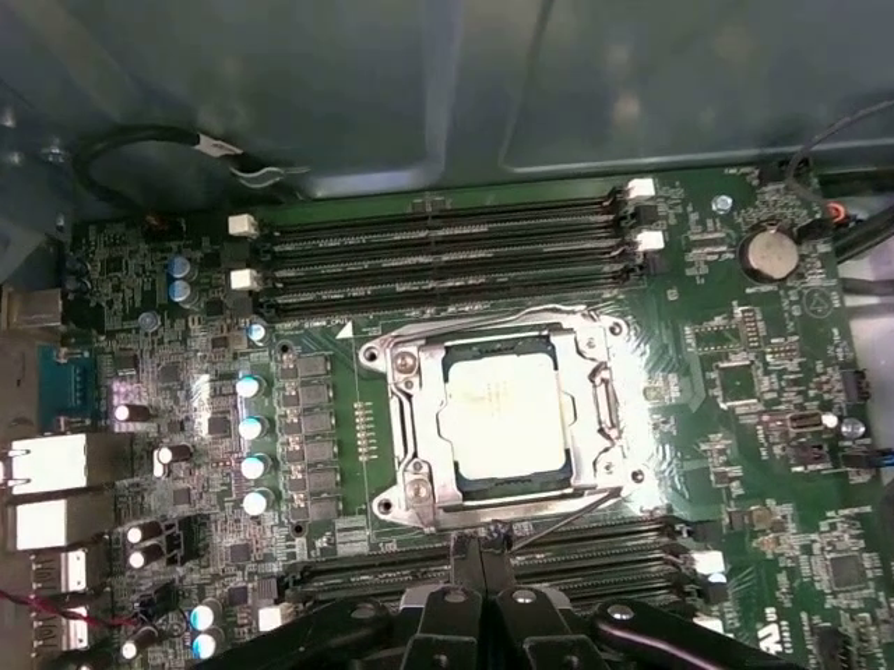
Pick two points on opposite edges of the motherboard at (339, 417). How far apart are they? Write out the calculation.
Real span ~ 30.8 cm
Edge pixels: (41, 418), (866, 417)
Span in pixels = sqrt((866 - 41)**2 + (418 - 417)**2) = 825 px
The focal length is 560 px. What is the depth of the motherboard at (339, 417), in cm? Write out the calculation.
Distance from the camera = focal length * real span / span in pixels = 560 * 30.8 / 825 = 20.9 cm
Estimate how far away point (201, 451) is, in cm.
20.4
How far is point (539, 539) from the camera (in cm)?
20.2
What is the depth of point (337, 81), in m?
0.153
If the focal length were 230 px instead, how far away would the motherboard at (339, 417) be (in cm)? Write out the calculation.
Distance from the camera = focal length * real span / span in pixels = 230 * 30.8 / 825 = 8.6 cm
